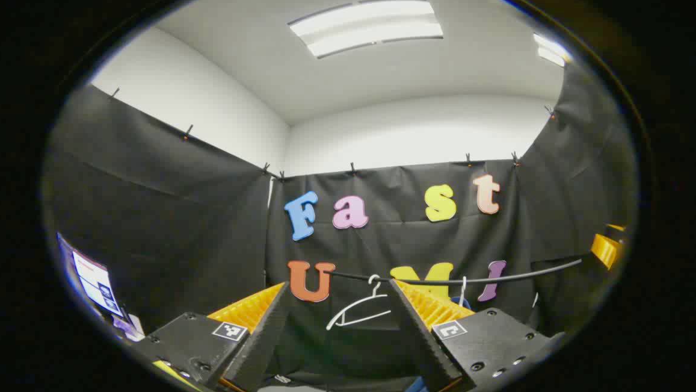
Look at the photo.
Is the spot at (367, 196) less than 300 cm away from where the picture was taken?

Yes

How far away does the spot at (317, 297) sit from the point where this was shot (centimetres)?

Roughly 91.0 cm from the viewpoint.

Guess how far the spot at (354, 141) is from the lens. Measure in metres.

Depth: 1.994 m.

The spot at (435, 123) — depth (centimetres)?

I'd estimate 174.5 cm.

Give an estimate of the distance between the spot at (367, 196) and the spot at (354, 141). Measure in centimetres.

The distance is about 112.2 cm.

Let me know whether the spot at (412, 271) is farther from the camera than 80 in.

No

